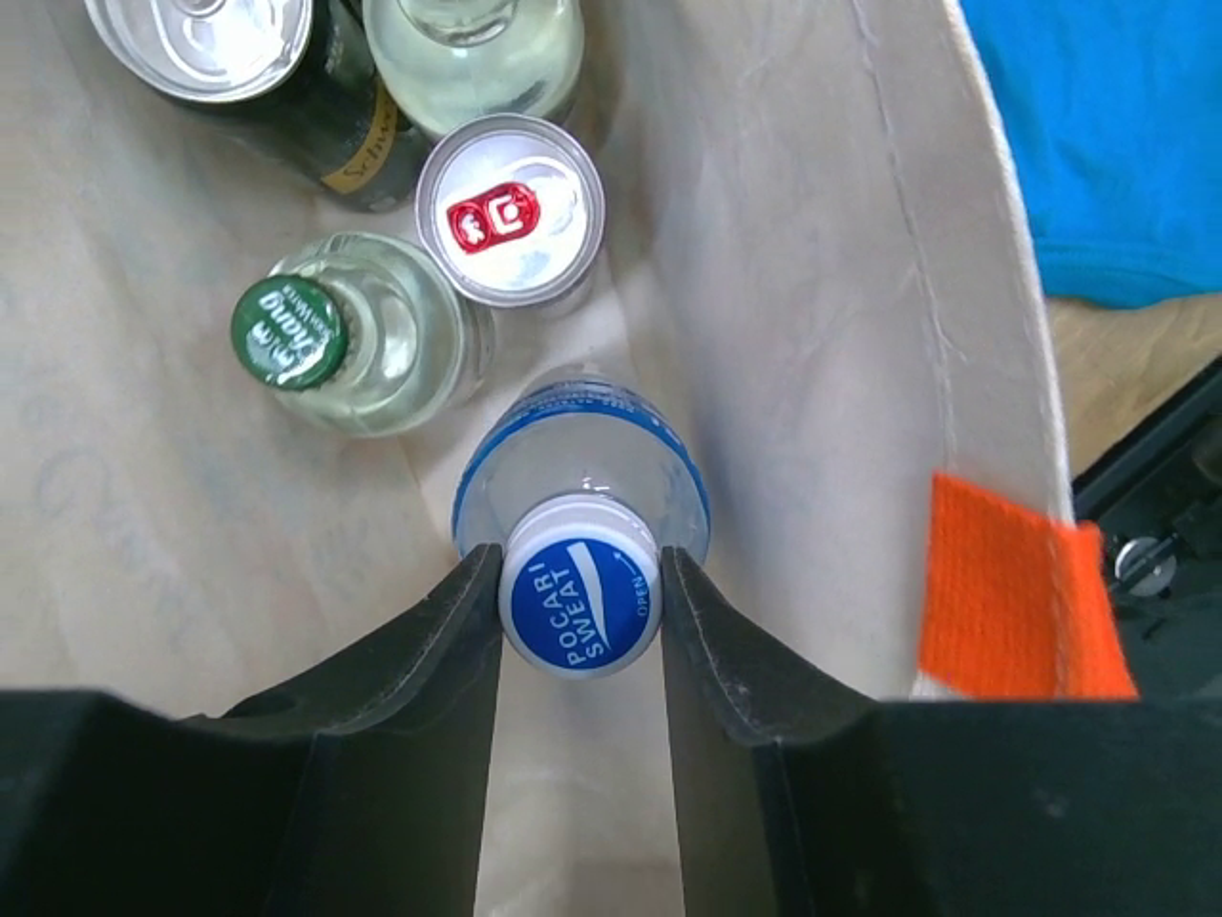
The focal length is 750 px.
The silver can at pixel (510, 201) lies at roughly 20.4 cm from the camera.
The green-capped bottle at pixel (367, 344) and the silver can at pixel (510, 201) are 5.6 cm apart.
The real width of the silver can at pixel (510, 201) is roughly 5.1 cm.
